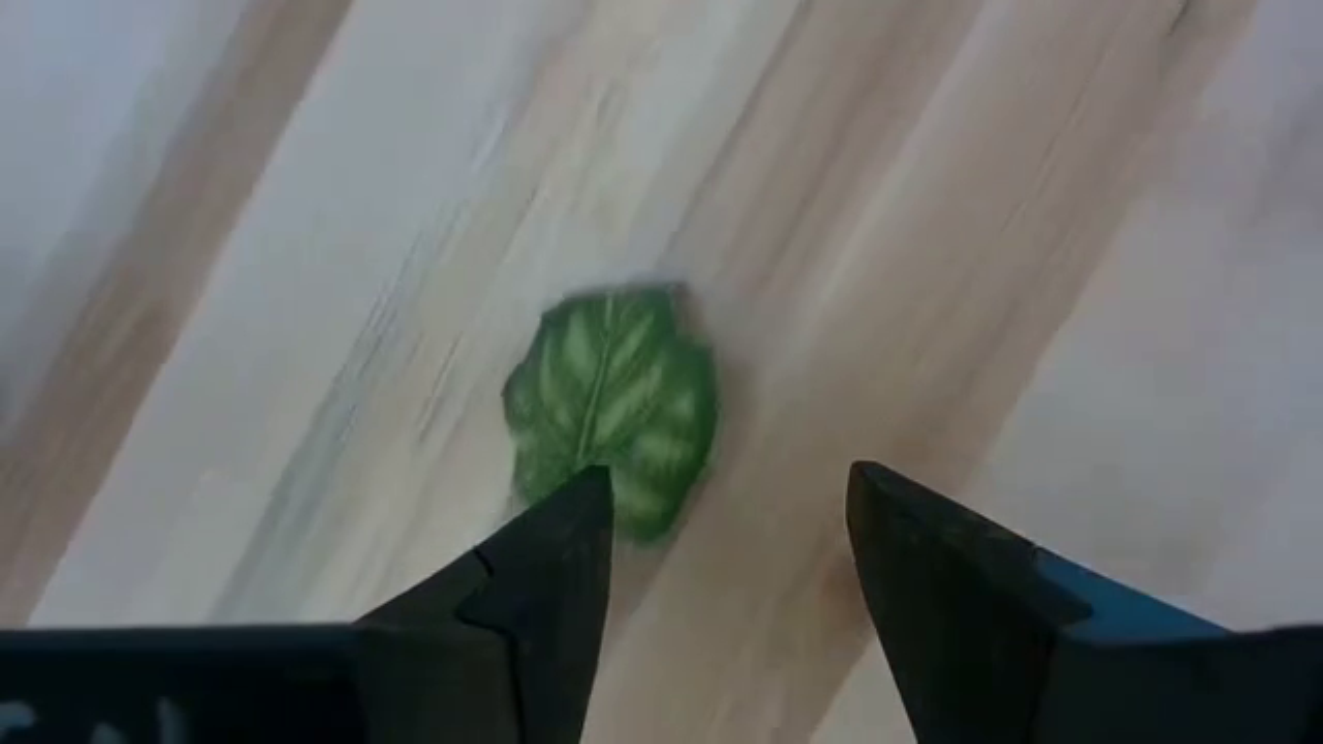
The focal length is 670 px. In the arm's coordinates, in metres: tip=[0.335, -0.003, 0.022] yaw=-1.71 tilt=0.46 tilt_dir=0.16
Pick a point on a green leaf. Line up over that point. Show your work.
Green leaf: at (614, 406)
Going straight down, the gripper lands at: (738, 483)
Gap right in the image ≈ -0.023 m
Gap up in the image ≈ 0.015 m
Image right, in the arm's axes = (cos(yaw), sin(yaw)) = (cos(-1.71), sin(-1.71)) = (-0.139, -0.990)
Image up, in the arm's axes = (-sin(yaw), cos(yaw)) = (0.990, -0.139)
Move = gap right × image right + gap up × image up = -0.023 × (-0.139, -0.990) + 0.015 × (0.990, -0.139) = (0.018, 0.021) m
New position = tip + move = (0.335, -0.003) + (0.018, 0.021) = (0.353, 0.018) m
Length of the move = √(0.018² + 0.021²) = 0.028 m
Lined up to begin with (within 0.02 m)? 0.028 ≥ 0.02, so no
